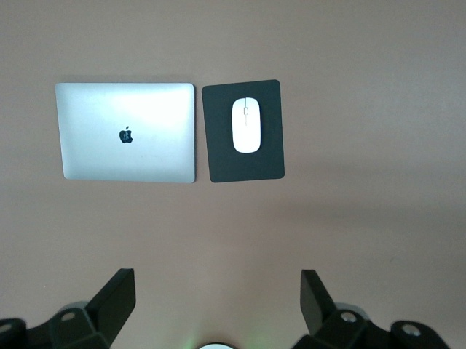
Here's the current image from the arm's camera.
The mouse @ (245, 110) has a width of 6.0 cm.
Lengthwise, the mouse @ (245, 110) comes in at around 11.5 cm.
